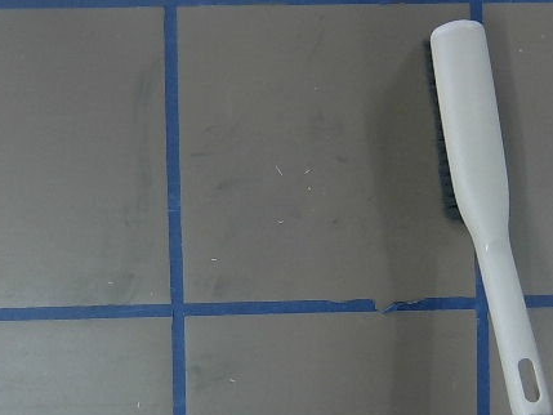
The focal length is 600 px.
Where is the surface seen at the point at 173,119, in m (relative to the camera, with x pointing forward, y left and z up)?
(0.461, 0.079, 0.067)

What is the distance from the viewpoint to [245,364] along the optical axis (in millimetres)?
464

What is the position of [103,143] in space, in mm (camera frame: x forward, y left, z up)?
(462, 131, 49)

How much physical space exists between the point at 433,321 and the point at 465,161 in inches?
5.22

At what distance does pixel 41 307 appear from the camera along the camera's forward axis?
46.4cm

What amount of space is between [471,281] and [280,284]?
149mm

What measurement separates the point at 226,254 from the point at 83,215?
113mm

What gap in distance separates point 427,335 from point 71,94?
331 millimetres

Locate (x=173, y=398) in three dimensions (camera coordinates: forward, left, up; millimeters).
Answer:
(464, 80, -149)

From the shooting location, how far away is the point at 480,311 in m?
0.462

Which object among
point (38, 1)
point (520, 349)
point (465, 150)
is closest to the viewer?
point (520, 349)

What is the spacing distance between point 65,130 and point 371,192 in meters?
0.239

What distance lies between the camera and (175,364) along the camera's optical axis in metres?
0.464

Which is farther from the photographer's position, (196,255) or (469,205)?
(196,255)

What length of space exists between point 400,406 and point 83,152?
31.4 centimetres

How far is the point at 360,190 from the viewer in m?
0.461

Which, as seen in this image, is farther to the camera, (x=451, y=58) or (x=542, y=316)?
(x=542, y=316)

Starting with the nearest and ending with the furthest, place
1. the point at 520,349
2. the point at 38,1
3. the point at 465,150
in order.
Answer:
the point at 520,349
the point at 465,150
the point at 38,1

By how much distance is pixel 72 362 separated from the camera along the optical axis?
464mm

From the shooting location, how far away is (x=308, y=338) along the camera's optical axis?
1.519 ft

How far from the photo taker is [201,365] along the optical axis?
1.521 ft

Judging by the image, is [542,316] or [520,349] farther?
[542,316]

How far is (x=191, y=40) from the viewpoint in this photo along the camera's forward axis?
460mm
